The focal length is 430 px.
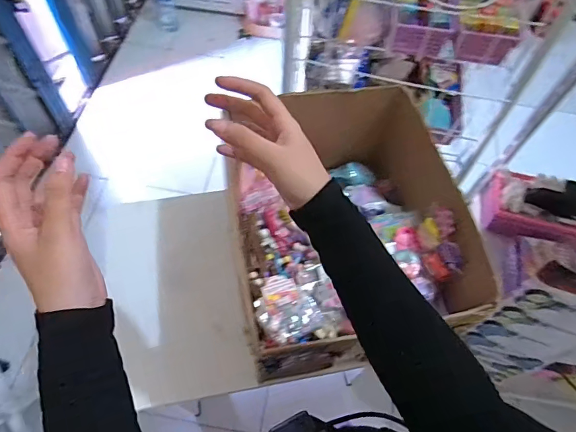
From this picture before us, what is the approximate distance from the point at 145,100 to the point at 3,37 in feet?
1.921

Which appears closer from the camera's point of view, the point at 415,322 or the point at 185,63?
the point at 415,322

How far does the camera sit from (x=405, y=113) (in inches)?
28.59

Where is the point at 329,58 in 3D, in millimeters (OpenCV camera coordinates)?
(102, -389, 1064)

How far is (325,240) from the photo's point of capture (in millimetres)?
402

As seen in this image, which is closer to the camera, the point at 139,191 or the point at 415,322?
the point at 415,322

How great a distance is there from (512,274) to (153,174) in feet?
4.397

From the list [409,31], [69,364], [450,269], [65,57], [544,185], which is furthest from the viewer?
[65,57]

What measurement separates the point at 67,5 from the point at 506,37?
1.623 m

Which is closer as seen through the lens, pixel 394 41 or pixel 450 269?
pixel 450 269

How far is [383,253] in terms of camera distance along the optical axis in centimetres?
39.8

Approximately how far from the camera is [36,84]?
152.9 centimetres

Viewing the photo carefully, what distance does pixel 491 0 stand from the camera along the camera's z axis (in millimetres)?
823

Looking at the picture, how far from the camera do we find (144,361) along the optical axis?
75.1cm

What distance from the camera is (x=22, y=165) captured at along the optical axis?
0.353 meters

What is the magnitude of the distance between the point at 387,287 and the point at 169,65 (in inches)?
77.09

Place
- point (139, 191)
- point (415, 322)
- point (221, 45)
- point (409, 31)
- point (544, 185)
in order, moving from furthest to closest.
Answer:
point (221, 45)
point (139, 191)
point (544, 185)
point (409, 31)
point (415, 322)

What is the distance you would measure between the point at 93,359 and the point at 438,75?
102.9 centimetres

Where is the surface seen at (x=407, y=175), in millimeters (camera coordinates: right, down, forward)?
(212, -72, 766)

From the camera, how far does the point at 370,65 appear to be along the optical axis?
3.569ft

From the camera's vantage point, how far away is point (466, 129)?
105.2 cm

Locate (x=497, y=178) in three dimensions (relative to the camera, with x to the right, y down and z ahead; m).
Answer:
(0.456, -0.081, 0.936)

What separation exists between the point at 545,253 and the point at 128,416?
2.762 feet
